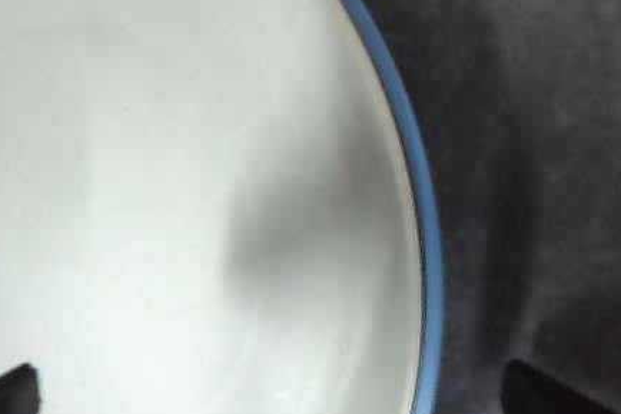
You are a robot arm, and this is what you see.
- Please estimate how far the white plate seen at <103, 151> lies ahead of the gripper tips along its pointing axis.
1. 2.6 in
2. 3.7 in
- 1.
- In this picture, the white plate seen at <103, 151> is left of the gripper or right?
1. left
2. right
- 1.
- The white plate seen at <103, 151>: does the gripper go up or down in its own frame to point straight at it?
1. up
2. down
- 1.
